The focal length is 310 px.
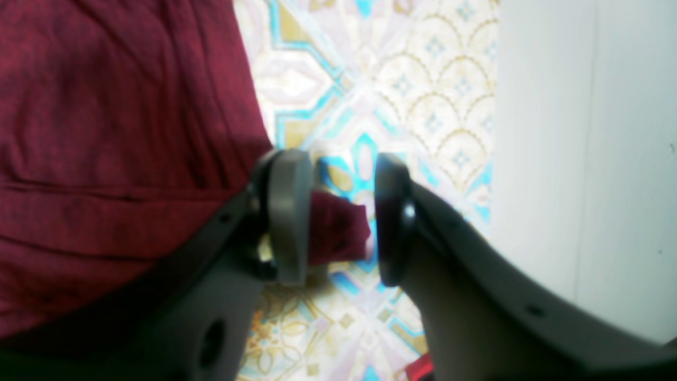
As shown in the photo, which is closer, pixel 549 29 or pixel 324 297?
pixel 324 297

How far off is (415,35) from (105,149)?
162mm

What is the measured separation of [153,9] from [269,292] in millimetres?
142

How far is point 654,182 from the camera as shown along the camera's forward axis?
0.812 feet

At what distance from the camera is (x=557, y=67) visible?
0.666 ft

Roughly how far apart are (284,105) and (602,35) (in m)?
0.223

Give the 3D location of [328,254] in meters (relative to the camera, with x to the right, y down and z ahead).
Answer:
(-0.005, 0.034, 0.165)

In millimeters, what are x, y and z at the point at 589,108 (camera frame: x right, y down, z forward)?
(174, -57, 216)

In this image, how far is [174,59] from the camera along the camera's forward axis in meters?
0.138

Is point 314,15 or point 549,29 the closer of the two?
point 314,15

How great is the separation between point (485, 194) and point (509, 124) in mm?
46

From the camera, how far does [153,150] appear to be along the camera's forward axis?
14.0 cm

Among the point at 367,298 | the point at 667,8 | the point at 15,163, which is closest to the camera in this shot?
the point at 15,163

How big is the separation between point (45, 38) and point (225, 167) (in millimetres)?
86

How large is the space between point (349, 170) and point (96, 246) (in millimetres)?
123

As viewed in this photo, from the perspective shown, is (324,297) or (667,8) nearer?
(324,297)

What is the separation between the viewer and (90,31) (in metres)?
0.128

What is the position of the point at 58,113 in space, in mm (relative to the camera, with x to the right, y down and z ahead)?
(-117, -32, 128)

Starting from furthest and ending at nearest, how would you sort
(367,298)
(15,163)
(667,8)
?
1. (667,8)
2. (367,298)
3. (15,163)

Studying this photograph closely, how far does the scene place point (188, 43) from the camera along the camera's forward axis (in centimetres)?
13.9

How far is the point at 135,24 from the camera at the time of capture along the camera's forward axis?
13.2cm

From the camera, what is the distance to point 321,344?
0.575 feet

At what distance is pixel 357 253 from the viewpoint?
17.3 cm
